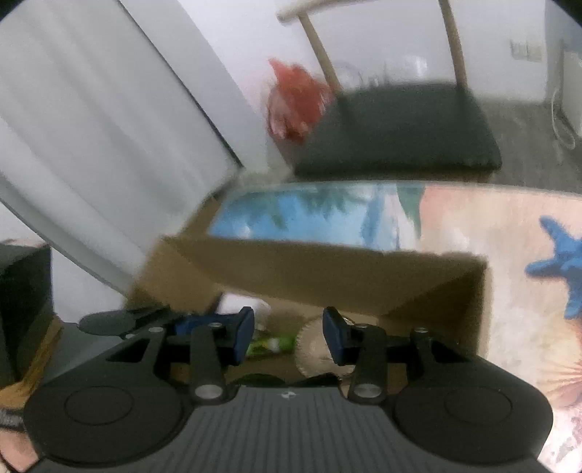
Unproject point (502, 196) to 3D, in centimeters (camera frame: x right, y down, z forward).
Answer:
(23.6, -5.7, 23.0)

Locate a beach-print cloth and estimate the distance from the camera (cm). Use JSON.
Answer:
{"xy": [473, 226], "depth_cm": 23.3}

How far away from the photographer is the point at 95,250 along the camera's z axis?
2.671 feet

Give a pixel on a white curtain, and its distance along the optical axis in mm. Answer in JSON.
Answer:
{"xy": [91, 127], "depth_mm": 759}

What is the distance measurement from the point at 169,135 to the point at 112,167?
294 mm

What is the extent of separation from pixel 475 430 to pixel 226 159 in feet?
4.588

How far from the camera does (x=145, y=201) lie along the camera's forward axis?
103.2 centimetres

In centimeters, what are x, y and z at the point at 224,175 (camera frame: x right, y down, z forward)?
(-33.6, -36.3, 131.0)

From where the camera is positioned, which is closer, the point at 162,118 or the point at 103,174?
the point at 103,174

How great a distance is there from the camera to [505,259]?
0.651 feet

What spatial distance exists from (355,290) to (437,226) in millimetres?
130

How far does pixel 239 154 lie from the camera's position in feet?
4.240

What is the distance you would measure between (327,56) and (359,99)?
15.0cm

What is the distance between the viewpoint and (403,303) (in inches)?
7.34

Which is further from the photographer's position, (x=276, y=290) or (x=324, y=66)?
(x=324, y=66)

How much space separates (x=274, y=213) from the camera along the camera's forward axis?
0.379m

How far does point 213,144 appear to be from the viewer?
3.980ft

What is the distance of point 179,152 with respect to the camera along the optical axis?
1.095 meters

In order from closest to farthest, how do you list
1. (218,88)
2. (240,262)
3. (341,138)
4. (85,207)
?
(240,262) < (341,138) < (85,207) < (218,88)
